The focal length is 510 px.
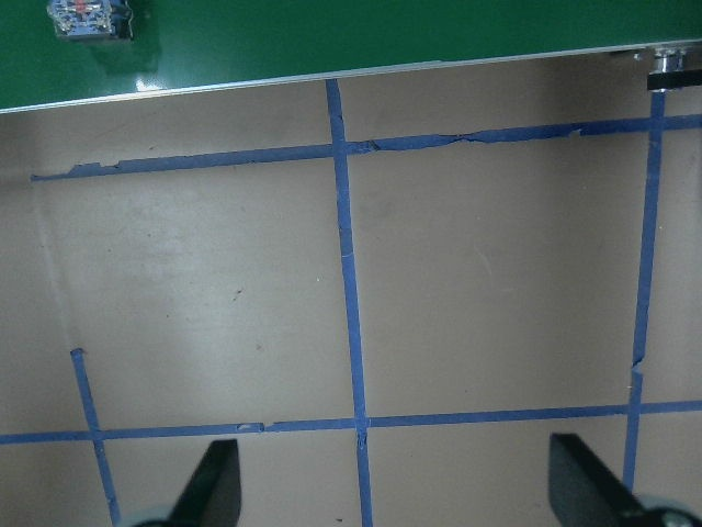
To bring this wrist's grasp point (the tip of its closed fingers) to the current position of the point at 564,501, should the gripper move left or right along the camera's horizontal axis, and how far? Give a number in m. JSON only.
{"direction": "right", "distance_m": 0.044}

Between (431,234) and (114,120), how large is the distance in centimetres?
26.5

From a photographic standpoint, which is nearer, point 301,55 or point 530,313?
point 301,55

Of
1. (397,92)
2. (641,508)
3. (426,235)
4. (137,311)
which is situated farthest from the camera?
(137,311)

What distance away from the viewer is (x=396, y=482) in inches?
18.87

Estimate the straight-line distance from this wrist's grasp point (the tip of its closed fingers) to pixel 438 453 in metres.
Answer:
0.337

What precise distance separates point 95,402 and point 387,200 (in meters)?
0.324

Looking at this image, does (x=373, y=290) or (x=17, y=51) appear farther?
(x=373, y=290)

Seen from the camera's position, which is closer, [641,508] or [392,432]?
[641,508]

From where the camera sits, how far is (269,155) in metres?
0.400

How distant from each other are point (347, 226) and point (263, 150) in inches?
3.48

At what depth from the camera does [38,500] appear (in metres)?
0.503

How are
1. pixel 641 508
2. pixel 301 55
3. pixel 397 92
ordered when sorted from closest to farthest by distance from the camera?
pixel 641 508
pixel 301 55
pixel 397 92

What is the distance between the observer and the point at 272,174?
40.4cm

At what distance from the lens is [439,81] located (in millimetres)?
380

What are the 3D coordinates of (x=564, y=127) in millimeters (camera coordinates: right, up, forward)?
(160, 103, 386)

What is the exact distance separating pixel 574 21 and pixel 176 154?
0.294 metres

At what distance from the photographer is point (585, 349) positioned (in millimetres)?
435

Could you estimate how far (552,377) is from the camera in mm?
443

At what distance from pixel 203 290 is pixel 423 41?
26.4 centimetres

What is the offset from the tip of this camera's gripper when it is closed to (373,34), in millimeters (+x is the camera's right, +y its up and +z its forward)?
(0, 195, 145)

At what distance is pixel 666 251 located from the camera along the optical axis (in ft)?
1.341

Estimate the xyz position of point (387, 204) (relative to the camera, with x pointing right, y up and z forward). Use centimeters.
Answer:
(2.8, 4.7, 40.7)

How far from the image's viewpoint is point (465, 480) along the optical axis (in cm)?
47.6

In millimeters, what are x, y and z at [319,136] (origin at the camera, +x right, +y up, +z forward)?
(-26, 98, 395)

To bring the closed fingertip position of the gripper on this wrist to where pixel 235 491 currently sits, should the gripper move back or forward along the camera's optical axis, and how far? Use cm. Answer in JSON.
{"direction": "back", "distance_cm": 2.0}

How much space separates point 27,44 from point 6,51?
0.015m
